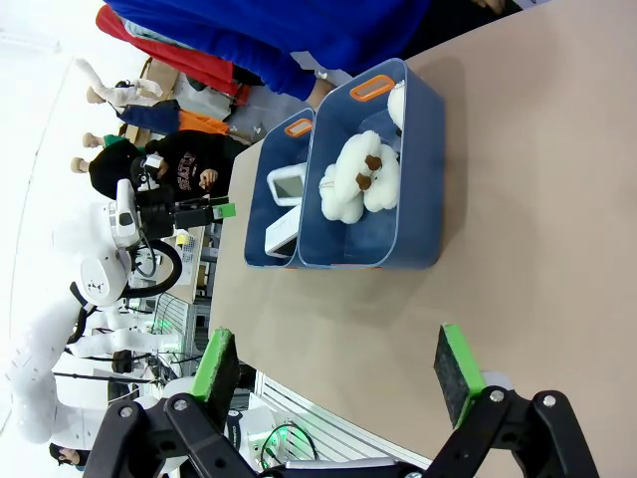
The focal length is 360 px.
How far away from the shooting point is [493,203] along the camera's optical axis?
39.0 cm

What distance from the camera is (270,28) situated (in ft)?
1.858

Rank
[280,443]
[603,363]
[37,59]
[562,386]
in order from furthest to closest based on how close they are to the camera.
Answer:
[37,59]
[280,443]
[562,386]
[603,363]

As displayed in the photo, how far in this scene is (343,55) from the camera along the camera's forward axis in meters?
0.640

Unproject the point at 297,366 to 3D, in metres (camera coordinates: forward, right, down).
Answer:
(0.656, -0.042, 0.229)

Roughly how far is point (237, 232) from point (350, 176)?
0.595 metres

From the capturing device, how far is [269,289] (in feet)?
2.590

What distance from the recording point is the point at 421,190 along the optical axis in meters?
0.415

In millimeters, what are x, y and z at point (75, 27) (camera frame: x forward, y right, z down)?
(3474, -3359, -3001)

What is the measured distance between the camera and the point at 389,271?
20.15 inches

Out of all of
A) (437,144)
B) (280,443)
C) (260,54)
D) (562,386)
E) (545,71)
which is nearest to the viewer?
(562,386)

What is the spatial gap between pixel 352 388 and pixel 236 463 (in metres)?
0.483

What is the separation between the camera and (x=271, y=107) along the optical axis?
10.267 ft

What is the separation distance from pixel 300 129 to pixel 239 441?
82.0 cm

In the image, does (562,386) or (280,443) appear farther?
(280,443)

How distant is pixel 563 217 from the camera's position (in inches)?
12.40

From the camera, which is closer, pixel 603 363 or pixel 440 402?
pixel 603 363

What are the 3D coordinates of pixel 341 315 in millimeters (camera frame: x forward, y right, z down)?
(580, 37, 113)

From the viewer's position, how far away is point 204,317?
78.36 inches

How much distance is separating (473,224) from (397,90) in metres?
0.212

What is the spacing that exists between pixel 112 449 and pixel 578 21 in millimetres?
547

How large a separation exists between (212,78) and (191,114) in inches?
42.14
